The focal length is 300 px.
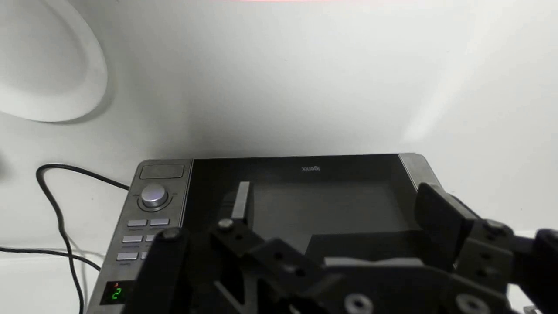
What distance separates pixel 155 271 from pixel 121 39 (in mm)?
325

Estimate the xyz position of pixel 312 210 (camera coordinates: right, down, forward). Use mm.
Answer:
(50, 71, 396)

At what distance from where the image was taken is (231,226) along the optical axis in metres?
0.113

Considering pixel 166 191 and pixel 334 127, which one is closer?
pixel 166 191

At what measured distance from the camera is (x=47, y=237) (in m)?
0.612

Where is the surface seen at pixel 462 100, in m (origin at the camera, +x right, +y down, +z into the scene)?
(0.269, -0.080, 0.428)

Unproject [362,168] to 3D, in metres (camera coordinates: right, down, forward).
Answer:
(0.130, 0.019, 0.445)

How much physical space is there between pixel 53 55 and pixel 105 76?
56 mm

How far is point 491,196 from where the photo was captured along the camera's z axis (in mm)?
605

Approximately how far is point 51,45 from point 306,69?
29.5cm

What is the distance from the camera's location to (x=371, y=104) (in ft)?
1.387

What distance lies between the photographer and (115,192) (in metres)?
0.525

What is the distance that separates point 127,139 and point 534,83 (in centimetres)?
58.3

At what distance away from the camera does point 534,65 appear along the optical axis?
39.4cm

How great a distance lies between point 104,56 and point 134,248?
0.743 feet

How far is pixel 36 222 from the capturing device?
1.872 ft

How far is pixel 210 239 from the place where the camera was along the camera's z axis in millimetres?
114

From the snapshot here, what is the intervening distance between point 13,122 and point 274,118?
35.8cm

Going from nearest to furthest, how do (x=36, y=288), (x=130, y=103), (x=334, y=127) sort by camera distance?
(x=130, y=103) < (x=334, y=127) < (x=36, y=288)

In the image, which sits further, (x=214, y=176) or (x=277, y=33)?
(x=214, y=176)

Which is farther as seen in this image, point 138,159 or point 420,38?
point 138,159

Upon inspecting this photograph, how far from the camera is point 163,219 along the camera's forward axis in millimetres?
377

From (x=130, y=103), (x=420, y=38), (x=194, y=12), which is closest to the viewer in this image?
(x=194, y=12)
